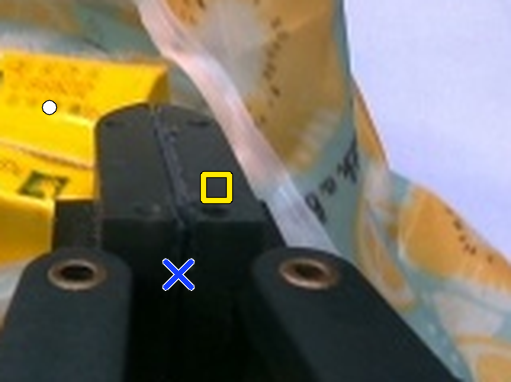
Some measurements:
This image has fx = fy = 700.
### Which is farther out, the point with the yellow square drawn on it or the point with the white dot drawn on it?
the point with the white dot drawn on it

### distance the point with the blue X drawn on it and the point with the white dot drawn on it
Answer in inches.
2.0 inches

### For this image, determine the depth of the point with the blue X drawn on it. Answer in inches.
3.1 inches

